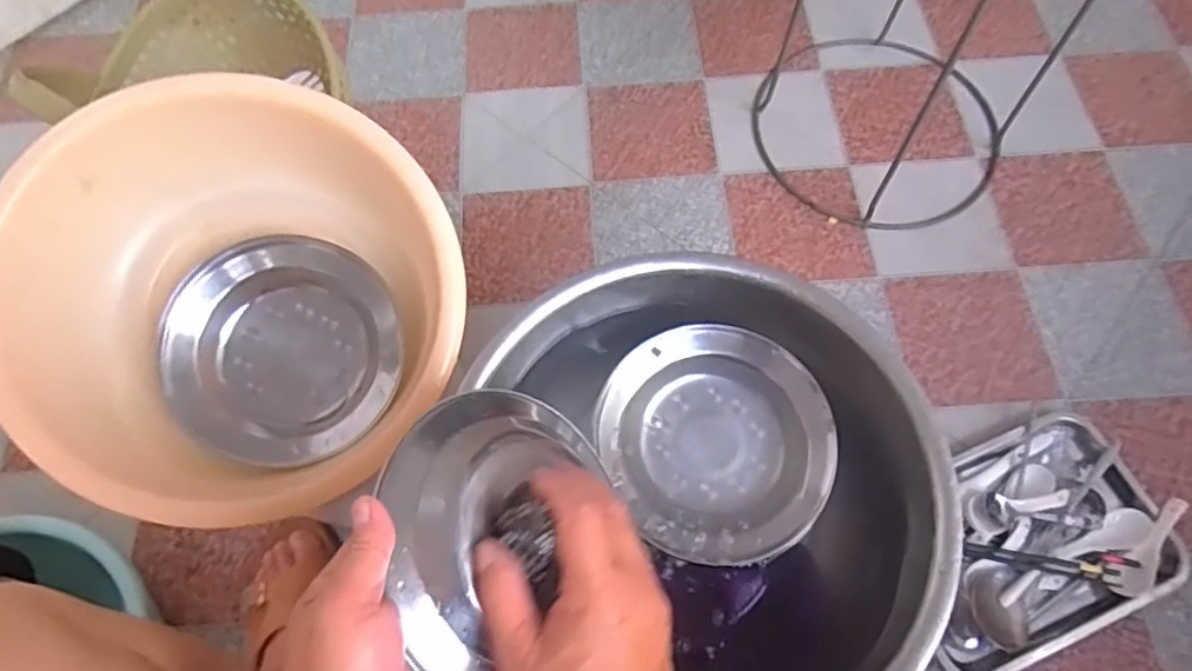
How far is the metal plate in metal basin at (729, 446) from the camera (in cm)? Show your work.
Opposite edges: (592, 435), (838, 437)
Physical size ~ 20.3 cm
Size in pixels = sqrt((838 - 592)**2 + (437 - 435)**2) = 246 px
Focal length ~ 690 px
Depth = focal length * physical size / size in pixels = 690 * 20.3 / 246 = 56.9 cm
